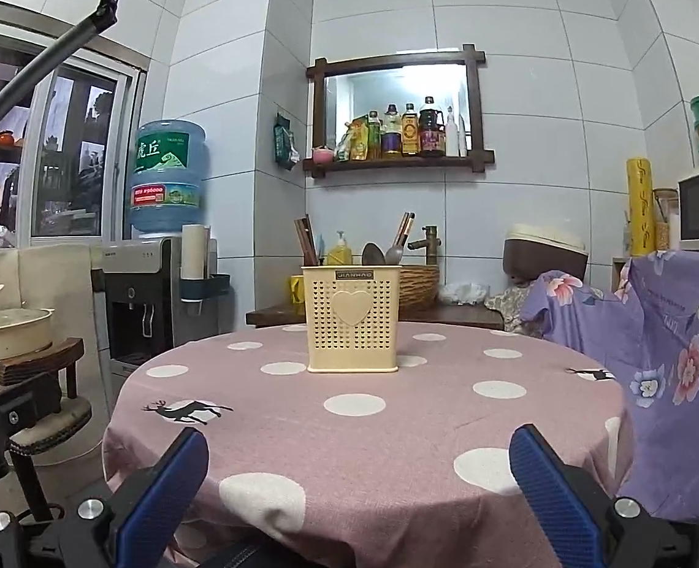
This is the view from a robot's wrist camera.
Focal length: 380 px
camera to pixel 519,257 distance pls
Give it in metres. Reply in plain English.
The camera is separated from pixel 519,257 by 1.14 m.
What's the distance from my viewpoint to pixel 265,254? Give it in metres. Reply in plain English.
Measured from the camera, pixel 265,254 is 1.31 m away.
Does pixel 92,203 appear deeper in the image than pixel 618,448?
yes
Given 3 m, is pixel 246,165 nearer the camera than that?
yes
